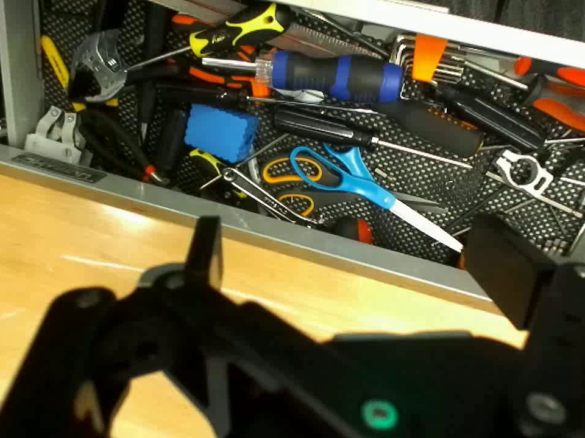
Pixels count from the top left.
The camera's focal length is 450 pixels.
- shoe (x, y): no shoe visible
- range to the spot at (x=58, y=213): 431 mm
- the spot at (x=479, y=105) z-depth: 433 mm
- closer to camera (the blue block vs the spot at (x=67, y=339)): the spot at (x=67, y=339)
